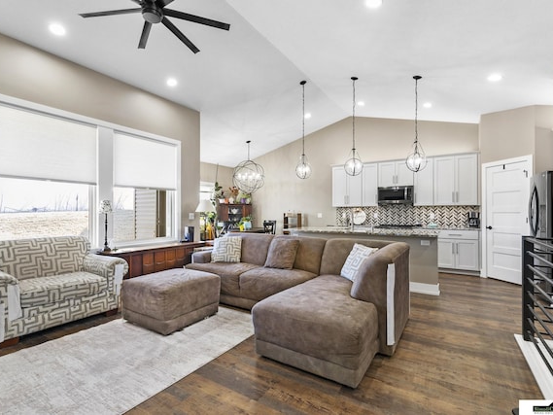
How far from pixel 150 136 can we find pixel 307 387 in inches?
171

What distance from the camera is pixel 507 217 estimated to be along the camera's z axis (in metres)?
5.23

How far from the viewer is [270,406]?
6.07ft

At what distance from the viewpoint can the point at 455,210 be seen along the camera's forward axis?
6308 mm

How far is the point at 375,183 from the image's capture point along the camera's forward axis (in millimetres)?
6958

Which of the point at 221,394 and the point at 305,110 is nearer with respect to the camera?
the point at 221,394

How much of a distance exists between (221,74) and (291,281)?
3.28 metres

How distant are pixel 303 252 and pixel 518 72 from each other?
3.51m

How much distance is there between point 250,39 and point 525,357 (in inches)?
172

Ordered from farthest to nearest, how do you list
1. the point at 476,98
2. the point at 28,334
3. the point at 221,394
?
1. the point at 476,98
2. the point at 28,334
3. the point at 221,394

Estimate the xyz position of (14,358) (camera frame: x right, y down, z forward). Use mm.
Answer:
(-2213, 1269, 2372)

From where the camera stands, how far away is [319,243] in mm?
3920

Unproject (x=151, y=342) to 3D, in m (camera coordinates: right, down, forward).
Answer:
(-1.18, 1.27, 2.69)

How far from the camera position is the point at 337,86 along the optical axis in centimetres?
522

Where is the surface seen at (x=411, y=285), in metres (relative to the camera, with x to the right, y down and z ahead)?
(2.08, 1.20, 4.60)

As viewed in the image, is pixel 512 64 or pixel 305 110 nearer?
pixel 512 64

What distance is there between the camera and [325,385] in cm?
208

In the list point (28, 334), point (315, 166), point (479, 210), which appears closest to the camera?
point (28, 334)

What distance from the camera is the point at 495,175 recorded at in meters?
5.47

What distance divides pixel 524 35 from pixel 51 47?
5.14 metres

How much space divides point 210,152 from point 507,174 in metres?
6.34

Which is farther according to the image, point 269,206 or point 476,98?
point 269,206

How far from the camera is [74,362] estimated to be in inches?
91.9
